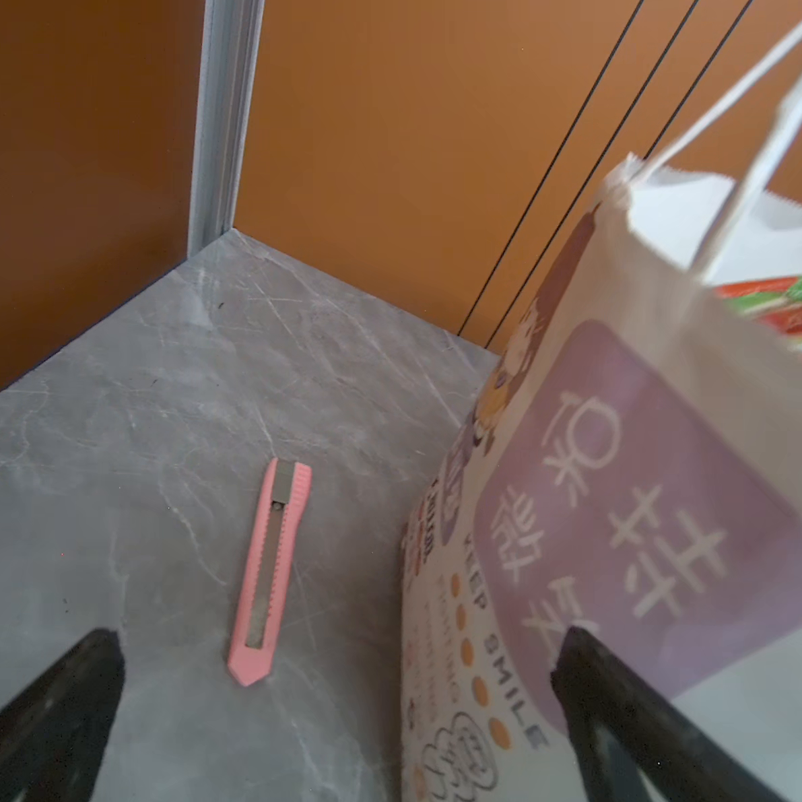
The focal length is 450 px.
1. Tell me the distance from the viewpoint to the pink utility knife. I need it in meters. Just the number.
0.323
